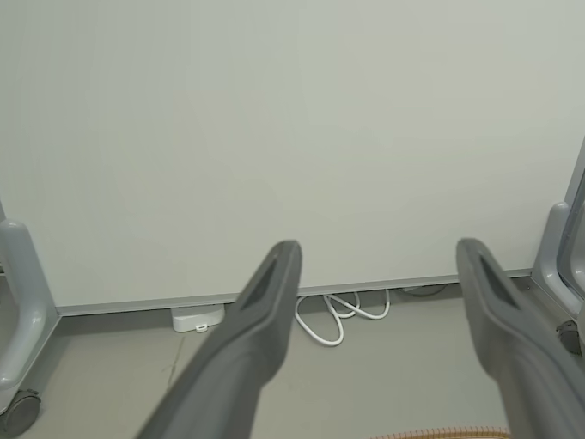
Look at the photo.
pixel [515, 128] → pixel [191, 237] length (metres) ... 0.591
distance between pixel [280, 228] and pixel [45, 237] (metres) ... 0.356
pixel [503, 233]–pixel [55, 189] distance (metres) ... 0.776
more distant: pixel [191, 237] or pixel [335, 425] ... pixel [191, 237]
